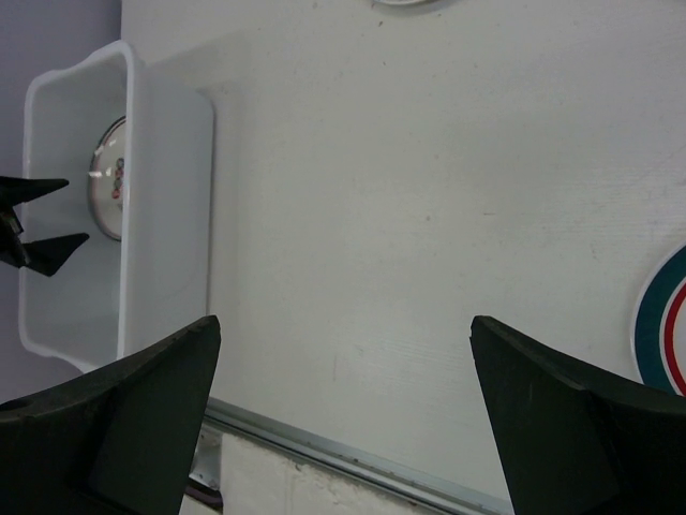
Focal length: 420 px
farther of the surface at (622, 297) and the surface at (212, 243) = surface at (212, 243)
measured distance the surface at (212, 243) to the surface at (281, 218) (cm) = 13.6
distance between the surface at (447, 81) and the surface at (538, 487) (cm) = 40.6
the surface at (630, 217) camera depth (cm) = 33.8
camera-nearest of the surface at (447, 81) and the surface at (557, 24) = surface at (557, 24)
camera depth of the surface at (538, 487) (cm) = 9.7
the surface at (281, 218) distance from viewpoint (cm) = 54.7
